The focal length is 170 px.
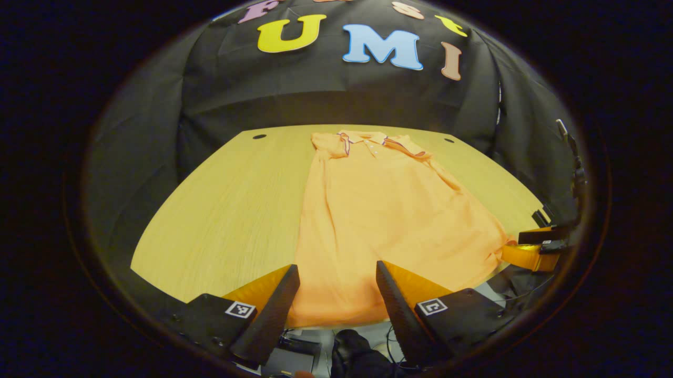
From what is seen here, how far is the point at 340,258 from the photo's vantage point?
196mm

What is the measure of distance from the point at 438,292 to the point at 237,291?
0.444ft

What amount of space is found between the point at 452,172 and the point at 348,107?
1.851 ft

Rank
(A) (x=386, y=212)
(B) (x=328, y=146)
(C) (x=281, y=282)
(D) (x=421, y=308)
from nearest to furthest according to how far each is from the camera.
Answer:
1. (D) (x=421, y=308)
2. (C) (x=281, y=282)
3. (A) (x=386, y=212)
4. (B) (x=328, y=146)

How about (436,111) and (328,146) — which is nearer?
(328,146)

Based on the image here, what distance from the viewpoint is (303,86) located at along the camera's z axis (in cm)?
61.0

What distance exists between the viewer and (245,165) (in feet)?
1.333

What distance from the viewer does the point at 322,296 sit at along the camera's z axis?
151mm

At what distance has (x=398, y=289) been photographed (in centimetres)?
9.3

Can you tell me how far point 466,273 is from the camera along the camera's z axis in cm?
16.1

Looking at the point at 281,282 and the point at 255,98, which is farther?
the point at 255,98

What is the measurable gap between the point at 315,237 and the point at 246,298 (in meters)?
0.150

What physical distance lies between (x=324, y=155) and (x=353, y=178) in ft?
0.456

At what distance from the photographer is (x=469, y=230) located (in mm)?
220

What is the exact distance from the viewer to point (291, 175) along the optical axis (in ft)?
1.198

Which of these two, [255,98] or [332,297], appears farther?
[255,98]

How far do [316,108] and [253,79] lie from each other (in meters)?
0.380

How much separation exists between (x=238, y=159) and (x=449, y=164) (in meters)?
0.665

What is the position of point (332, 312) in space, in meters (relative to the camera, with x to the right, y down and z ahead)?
(-0.005, 0.140, 0.134)

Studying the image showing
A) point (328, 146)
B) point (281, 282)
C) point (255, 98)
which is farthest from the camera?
point (255, 98)

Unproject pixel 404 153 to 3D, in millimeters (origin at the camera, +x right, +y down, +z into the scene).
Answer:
(207, -142, 475)

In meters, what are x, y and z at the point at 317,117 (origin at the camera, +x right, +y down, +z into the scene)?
(-0.092, -0.414, 0.719)

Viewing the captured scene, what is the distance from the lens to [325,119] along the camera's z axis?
28.71 inches
